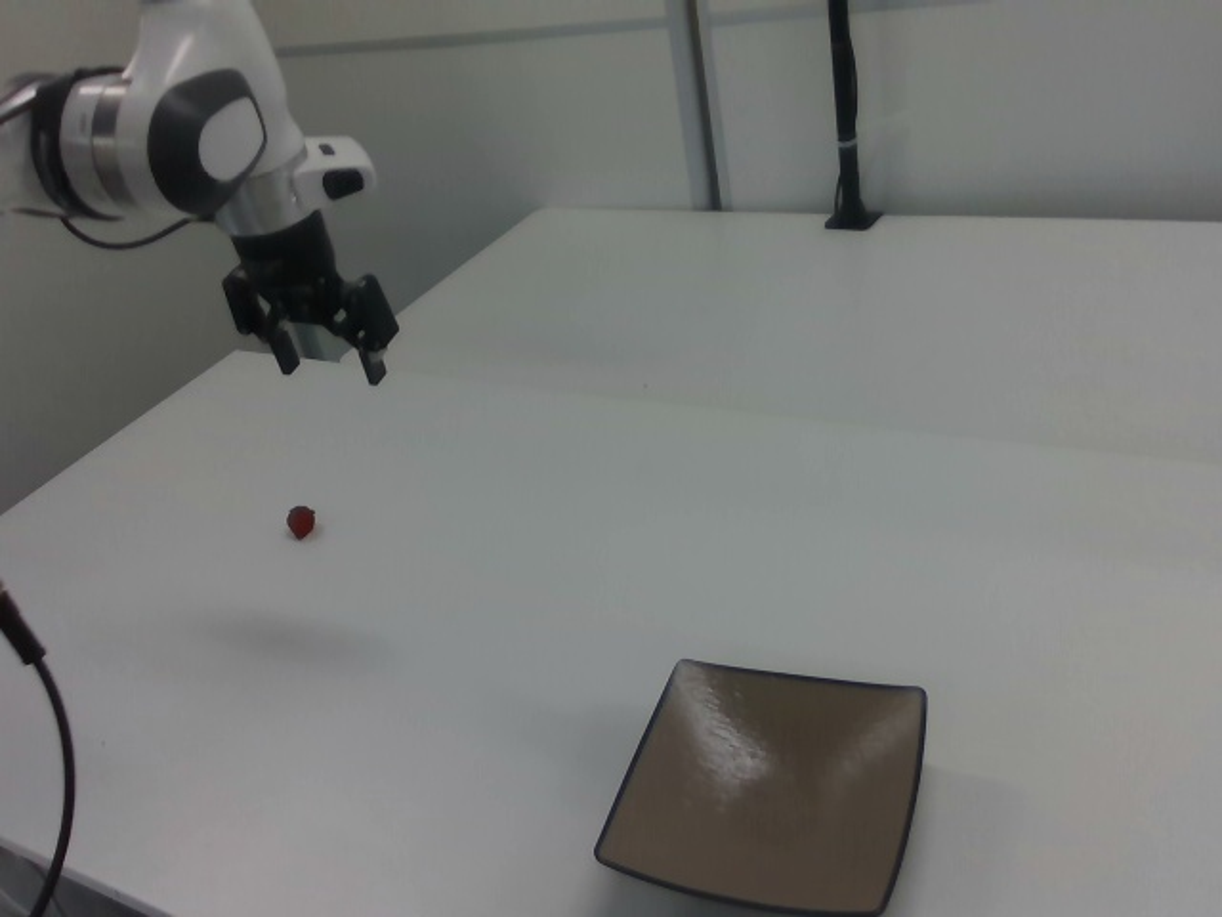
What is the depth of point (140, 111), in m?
0.772
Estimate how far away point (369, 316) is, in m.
0.976
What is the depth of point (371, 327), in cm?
98.5
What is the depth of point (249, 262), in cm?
94.6
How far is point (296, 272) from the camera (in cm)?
94.8
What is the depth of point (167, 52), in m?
0.795
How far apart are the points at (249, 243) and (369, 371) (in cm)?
15.4
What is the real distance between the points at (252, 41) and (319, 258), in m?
0.181
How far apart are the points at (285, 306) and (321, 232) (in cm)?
7.9
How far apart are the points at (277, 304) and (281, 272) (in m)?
0.055
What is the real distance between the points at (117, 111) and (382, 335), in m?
0.285
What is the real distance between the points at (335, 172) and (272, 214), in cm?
6.0
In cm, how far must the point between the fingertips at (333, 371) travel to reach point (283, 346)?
5.0
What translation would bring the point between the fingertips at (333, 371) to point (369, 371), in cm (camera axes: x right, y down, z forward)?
4.0, 0.3, -3.4
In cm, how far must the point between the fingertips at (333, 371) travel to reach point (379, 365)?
6.0
